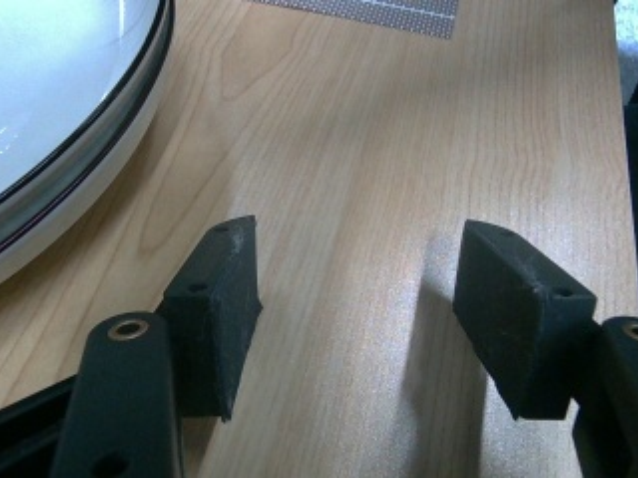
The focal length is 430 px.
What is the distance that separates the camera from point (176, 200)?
0.122 m

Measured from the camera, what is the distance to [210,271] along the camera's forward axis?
7.4 centimetres

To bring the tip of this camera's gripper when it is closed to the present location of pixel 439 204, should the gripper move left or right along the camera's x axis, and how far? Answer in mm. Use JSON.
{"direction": "right", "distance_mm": 24}

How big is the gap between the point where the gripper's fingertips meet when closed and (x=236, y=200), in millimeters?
39

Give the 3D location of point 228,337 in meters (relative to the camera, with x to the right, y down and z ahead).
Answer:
(-0.015, 0.017, 0.073)

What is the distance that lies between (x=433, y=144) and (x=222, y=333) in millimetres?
93

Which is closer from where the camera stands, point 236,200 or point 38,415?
point 38,415

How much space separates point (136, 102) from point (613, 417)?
4.16 inches

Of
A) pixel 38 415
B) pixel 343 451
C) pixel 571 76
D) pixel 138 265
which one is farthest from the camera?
pixel 571 76

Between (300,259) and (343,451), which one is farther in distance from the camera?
(300,259)

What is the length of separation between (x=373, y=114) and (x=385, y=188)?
0.029 m

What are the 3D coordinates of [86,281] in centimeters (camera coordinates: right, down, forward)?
(-5.9, 1.1, 10.9)

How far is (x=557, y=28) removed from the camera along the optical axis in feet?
0.538

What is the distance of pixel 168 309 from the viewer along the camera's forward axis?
6.9 centimetres

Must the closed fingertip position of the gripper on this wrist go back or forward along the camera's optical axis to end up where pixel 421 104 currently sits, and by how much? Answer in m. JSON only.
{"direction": "forward", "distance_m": 0.030}

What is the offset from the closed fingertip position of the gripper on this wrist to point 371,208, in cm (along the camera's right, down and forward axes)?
(0.4, -1.5, 0.9)

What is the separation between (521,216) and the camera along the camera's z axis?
0.399 ft

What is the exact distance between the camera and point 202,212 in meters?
0.120

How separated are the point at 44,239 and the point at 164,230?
3.3 cm

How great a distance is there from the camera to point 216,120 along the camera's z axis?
0.449ft

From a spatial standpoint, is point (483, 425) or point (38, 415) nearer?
point (38, 415)

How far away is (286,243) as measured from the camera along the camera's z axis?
11.5 centimetres

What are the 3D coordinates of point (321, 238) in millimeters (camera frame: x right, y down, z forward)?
(1, 0, 117)

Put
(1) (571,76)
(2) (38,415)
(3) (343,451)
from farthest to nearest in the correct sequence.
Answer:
(1) (571,76) > (3) (343,451) > (2) (38,415)

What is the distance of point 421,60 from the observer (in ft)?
0.501

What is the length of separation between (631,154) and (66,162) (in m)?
0.249

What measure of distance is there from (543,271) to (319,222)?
60 millimetres
